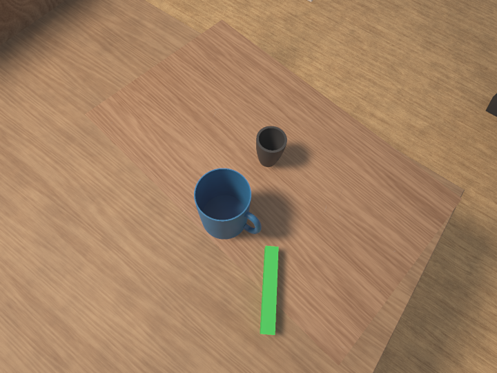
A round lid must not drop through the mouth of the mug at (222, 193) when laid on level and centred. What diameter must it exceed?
8 cm
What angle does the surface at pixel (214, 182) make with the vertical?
1°
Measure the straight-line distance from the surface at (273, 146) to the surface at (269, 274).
23 cm
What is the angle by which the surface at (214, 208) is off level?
0°
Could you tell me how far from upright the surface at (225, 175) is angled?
0°
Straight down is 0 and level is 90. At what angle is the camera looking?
23°
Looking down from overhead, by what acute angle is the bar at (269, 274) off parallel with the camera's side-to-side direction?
86°
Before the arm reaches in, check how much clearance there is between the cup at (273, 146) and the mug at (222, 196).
7 cm
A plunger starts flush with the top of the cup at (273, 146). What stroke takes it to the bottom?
7 cm
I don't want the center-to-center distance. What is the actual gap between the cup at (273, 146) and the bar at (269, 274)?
15 cm
